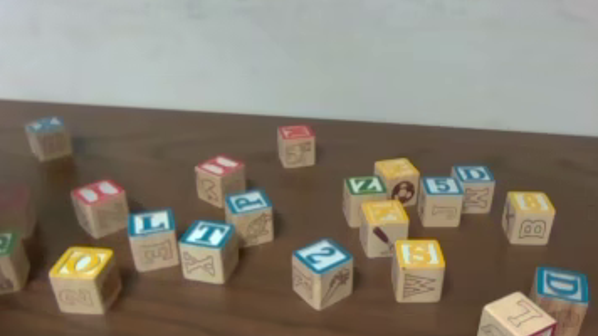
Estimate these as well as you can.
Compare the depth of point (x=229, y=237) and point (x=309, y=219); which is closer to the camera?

Point (x=229, y=237), by the look of it.

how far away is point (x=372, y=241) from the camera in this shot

Somewhere near 38.8 centimeters.

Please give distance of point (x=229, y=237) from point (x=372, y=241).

It's about 10.1 centimeters.

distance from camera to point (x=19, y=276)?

I'd say 37.0 centimeters.

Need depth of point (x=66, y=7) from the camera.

Approximately 62.2 centimeters.

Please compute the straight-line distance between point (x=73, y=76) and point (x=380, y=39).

About 35.2 centimeters apart.

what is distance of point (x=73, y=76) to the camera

Roughly 65.8 centimeters from the viewpoint.

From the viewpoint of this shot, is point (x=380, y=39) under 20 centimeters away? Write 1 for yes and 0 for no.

0

